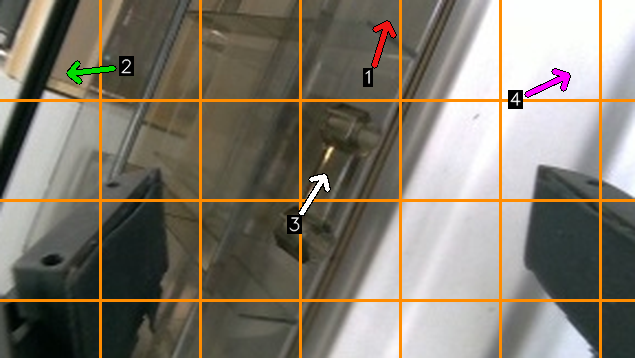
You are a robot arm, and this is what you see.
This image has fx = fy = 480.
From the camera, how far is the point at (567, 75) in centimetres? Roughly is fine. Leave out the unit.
16
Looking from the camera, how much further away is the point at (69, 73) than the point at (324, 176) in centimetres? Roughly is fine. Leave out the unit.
103
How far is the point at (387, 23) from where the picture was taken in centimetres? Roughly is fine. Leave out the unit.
11
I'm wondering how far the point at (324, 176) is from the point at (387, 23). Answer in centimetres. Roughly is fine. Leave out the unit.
4
